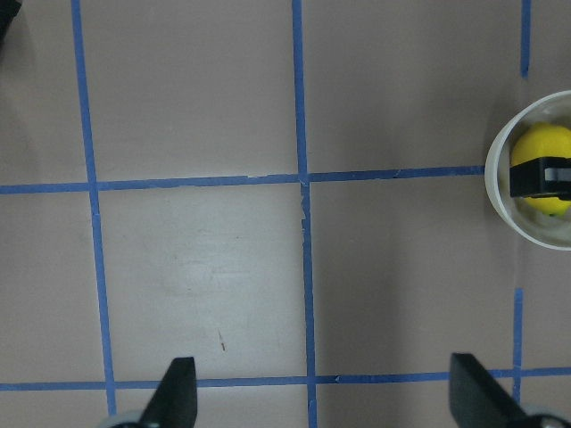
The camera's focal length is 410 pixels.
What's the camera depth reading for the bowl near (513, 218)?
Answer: around 16.9 inches
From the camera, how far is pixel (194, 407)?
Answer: around 5.7 inches
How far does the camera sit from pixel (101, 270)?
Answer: around 18.9 inches
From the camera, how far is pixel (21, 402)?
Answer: around 19.7 inches
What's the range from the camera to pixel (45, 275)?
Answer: around 19.0 inches
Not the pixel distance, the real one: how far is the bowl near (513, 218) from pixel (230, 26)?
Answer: around 14.2 inches
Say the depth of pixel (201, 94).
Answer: around 17.9 inches
